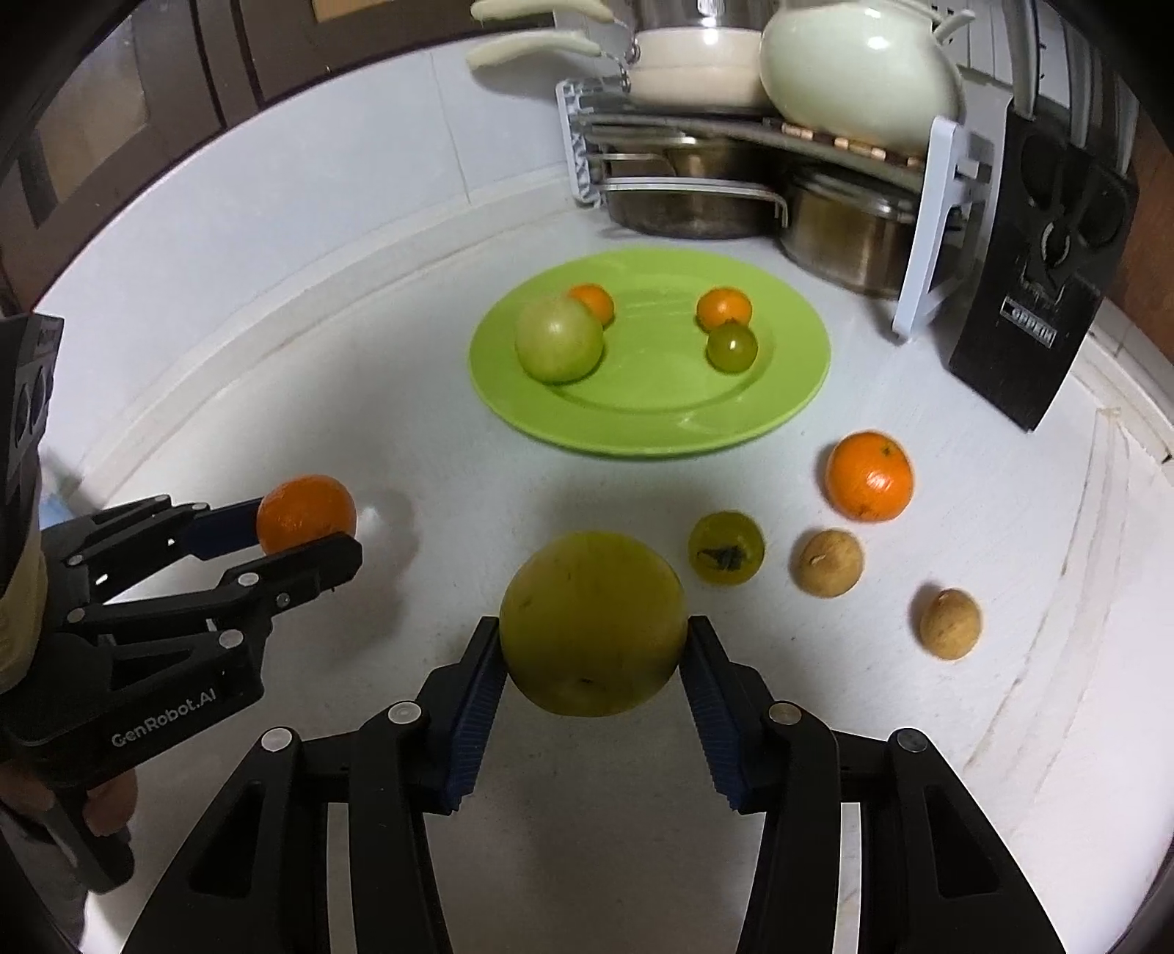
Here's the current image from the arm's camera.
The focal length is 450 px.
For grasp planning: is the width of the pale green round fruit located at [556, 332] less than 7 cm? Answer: yes
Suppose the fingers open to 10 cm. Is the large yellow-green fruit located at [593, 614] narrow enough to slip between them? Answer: yes
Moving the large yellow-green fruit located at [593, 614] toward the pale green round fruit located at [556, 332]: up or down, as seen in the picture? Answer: up
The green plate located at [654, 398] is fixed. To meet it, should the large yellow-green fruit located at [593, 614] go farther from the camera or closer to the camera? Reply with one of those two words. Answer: farther
